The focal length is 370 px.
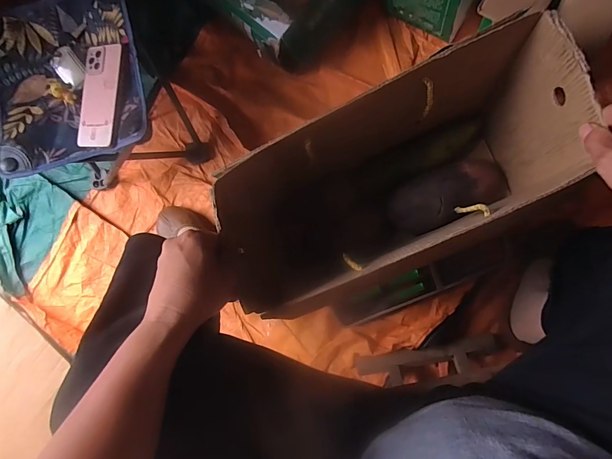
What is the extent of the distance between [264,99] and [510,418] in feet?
2.132

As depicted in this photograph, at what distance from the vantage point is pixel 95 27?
0.594 m

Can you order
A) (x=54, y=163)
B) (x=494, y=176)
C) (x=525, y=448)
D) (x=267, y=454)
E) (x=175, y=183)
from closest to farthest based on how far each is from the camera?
(x=525, y=448) < (x=267, y=454) < (x=494, y=176) < (x=54, y=163) < (x=175, y=183)

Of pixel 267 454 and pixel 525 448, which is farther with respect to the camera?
pixel 267 454

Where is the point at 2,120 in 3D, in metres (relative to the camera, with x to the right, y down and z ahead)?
(-0.501, -0.180, 0.606)

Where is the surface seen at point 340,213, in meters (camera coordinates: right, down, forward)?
(0.055, -0.026, 0.579)

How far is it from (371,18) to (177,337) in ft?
2.187

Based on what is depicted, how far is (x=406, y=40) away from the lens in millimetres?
697

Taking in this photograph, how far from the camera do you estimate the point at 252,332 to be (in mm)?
734

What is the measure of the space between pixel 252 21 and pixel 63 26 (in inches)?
12.18

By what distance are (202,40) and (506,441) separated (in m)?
0.821

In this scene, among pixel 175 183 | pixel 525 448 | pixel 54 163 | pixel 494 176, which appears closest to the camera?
pixel 525 448

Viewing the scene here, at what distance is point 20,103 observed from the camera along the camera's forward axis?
0.618m

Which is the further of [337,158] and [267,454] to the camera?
[337,158]

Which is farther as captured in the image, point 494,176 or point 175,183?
point 175,183

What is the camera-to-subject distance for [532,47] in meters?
0.367

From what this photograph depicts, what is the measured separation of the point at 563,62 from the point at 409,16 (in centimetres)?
40.8

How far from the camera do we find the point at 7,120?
0.607 meters

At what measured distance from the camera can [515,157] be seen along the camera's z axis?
49.3cm

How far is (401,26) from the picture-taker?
70.2cm

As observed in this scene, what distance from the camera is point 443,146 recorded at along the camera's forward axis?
0.544 m

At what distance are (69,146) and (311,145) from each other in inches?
16.04

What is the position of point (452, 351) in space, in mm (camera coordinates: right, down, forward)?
(261, 216, 653)
